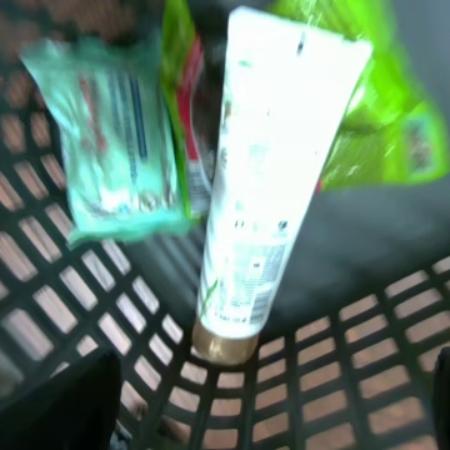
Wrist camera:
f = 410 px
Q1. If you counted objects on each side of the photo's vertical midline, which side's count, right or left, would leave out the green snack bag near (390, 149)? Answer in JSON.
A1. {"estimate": "left"}

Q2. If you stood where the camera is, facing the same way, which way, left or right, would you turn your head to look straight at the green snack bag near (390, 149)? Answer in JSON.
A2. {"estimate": "right"}

